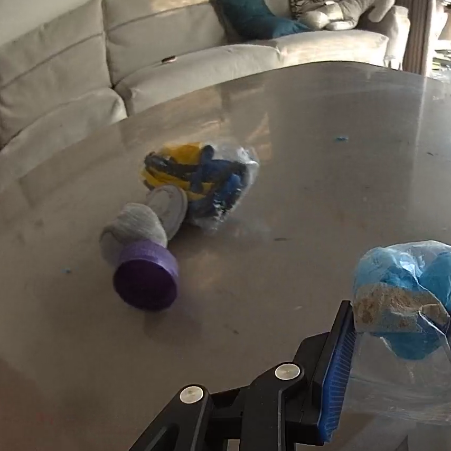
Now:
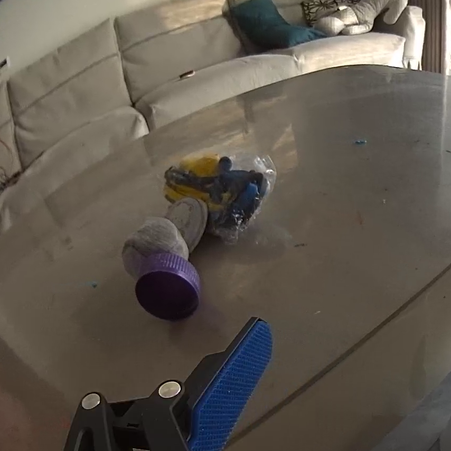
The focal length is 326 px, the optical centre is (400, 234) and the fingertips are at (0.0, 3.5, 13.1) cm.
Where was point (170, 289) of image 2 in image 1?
[149, 278]
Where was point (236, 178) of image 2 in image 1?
[219, 168]
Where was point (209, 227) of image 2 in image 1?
[189, 217]
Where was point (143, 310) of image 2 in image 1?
[120, 299]
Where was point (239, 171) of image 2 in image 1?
[222, 161]
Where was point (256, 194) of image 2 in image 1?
[239, 185]
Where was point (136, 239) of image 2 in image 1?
[115, 225]
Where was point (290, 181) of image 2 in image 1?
[269, 174]
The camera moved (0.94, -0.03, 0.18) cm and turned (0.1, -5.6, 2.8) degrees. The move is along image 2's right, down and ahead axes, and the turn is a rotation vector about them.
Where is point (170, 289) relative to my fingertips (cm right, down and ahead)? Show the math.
Match in image 1: (149, 278)
Lens distortion: too large to triangulate
Estimated depth ≈ 16.4 cm
Right of the camera ≈ -14.4 cm
Down from the camera ≈ 3.4 cm
Offset = (right, down, depth) − fingertips = (-14.4, 3.4, 16.4) − (0.0, 3.5, 13.1) = (-14.4, -0.1, 3.3) cm
Between the fingers? no
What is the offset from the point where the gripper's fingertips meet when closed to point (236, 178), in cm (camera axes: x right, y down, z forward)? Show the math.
Match in image 1: (219, 168)
Lens distortion: too large to triangulate
Estimated depth ≈ 23.9 cm
Right of the camera ≈ -13.4 cm
Down from the camera ≈ -4.5 cm
Offset = (right, down, depth) − fingertips = (-13.4, -4.5, 23.9) − (0.0, 3.5, 13.1) = (-13.4, -8.0, 10.8) cm
Between the fingers? no
